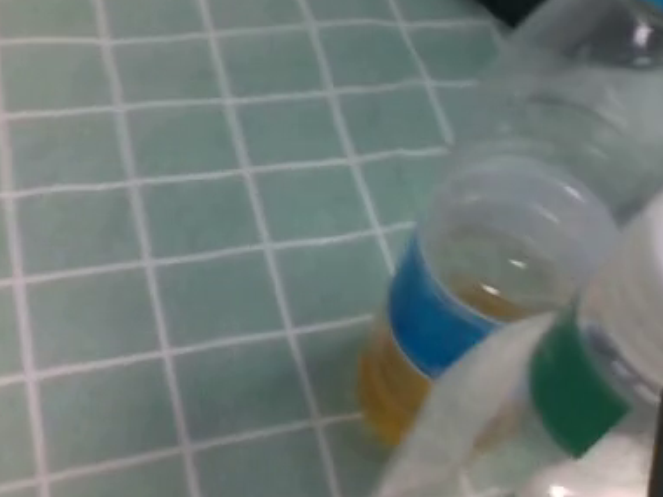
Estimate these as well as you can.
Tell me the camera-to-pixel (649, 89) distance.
About 0.241 m.
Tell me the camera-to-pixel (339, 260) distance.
About 0.427 m.
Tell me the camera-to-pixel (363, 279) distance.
About 0.423 m.
